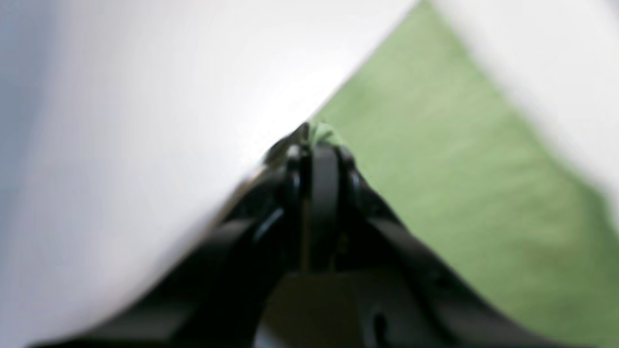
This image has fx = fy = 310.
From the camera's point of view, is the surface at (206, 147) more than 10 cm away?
Yes.
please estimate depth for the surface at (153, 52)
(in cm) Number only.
21.0
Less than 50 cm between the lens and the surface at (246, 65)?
Yes.
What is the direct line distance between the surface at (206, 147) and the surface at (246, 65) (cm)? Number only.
7.0
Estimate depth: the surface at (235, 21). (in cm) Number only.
23.5
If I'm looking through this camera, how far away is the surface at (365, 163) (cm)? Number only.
22.7
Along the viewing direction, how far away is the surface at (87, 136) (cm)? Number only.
18.6
